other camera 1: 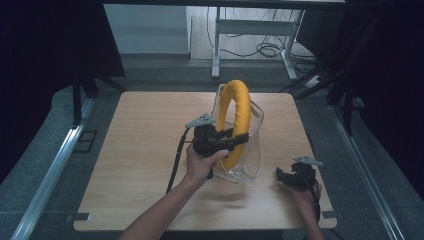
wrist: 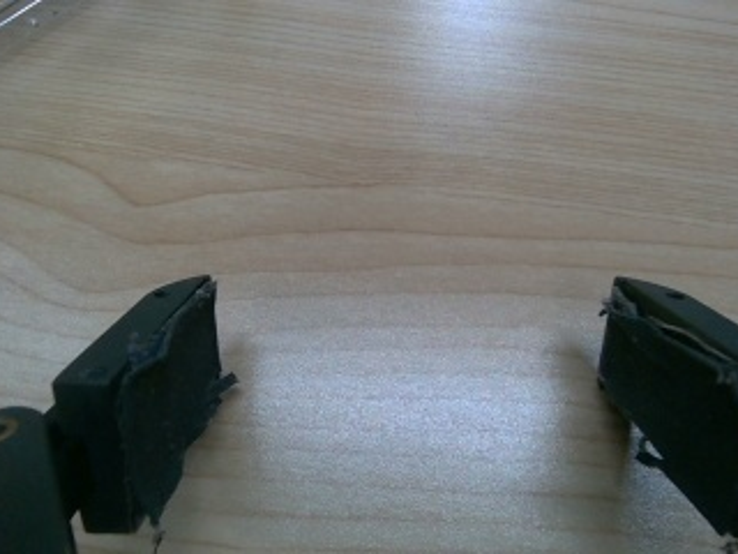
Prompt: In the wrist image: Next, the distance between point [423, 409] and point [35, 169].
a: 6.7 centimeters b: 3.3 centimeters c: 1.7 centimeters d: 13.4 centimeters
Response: d

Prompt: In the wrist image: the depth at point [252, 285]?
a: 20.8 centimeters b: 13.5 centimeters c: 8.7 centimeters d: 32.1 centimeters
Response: b

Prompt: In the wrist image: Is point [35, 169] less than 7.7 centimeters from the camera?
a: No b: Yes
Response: a

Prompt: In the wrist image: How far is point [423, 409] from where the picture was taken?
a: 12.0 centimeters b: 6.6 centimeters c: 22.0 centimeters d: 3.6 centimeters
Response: a

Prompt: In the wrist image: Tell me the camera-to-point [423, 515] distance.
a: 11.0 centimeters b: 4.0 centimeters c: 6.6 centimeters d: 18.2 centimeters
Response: a

